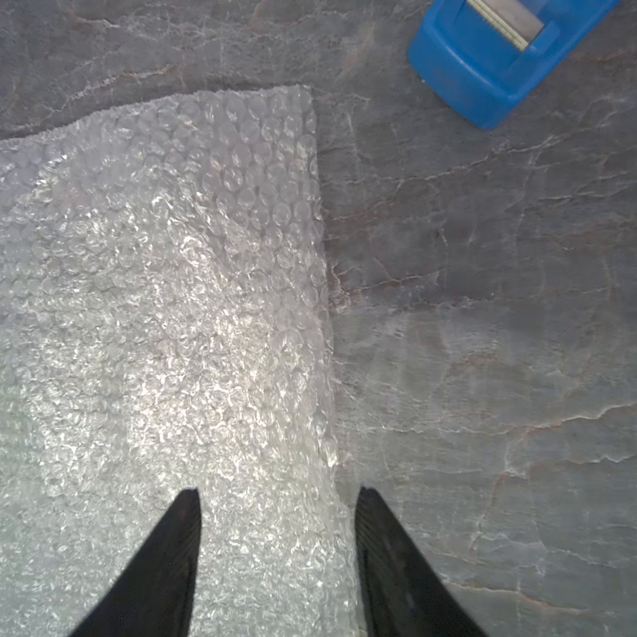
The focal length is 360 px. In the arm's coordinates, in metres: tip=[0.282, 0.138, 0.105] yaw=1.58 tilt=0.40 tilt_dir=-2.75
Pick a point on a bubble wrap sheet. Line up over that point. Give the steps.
Bubble wrap sheet: at (71, 286)
Going straight down, the gripper lands at: (304, 394)
Offset right in the picture: about -0.133 m
Offset up in the picture: about 0.052 m
Picture right, in the arm's axes = (cos(yaw), sin(yaw)) = (cos(1.58), sin(1.58)) = (-0.009, 1.000)
Picture up, in the arm's axes = (-sin(yaw), cos(yaw)) = (-1.000, -0.009)
Move = offset right * picture right + offset up * picture up = -0.133 * (-0.009, 1.000) + 0.052 * (-1.000, -0.009) = (-0.051, -0.133) m
Target = tip + move = (0.282, 0.138) + (-0.051, -0.133) = (0.231, 0.005) m
Distance to move = sqrt((-0.051)^2 + (-0.133)^2) = 0.142 m
Lined up before moving (within 0.02 m)? 0.142 >= 0.02, so no
